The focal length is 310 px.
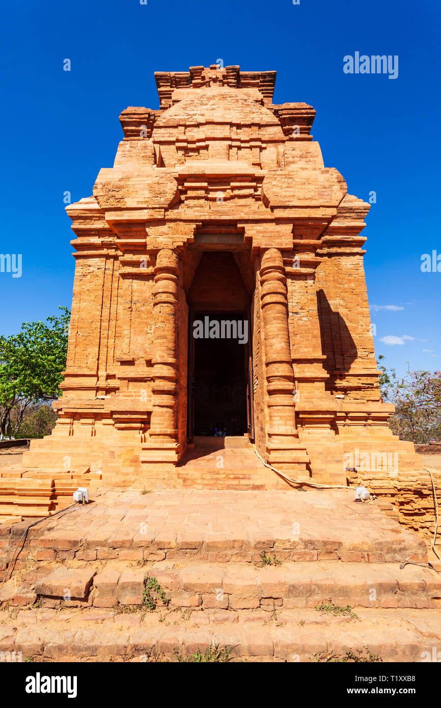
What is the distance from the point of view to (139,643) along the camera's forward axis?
3.00 meters

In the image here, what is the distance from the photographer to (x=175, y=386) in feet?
24.9

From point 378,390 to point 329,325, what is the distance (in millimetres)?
2810

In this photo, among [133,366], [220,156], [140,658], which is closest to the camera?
[140,658]

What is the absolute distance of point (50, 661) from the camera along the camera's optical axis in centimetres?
308

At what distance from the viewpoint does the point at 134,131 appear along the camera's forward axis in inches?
525

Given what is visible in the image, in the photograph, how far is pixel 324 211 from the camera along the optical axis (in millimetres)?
8258

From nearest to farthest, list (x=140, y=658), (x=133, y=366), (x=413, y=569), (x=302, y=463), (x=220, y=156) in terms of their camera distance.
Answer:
(x=140, y=658) < (x=413, y=569) < (x=302, y=463) < (x=133, y=366) < (x=220, y=156)

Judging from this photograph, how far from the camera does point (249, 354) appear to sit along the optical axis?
10750 mm

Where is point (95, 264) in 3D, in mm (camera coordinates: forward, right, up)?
(11828, -4722, 3389)

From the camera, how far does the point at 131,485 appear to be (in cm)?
680

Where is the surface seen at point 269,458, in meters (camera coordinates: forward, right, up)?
(7.00, 1.10, -2.34)

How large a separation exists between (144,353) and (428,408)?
832 inches

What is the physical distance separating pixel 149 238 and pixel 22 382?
16.3 meters

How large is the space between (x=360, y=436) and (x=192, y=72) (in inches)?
635

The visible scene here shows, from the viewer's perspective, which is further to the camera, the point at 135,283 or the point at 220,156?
the point at 220,156

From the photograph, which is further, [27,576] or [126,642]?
[27,576]

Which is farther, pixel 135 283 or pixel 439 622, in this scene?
pixel 135 283

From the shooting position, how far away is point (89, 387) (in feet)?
34.4

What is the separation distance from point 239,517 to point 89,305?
9.44m

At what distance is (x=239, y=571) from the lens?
378 cm

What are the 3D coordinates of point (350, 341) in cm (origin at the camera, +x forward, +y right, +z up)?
(1123, 468, 47)

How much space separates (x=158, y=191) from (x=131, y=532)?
26.3ft
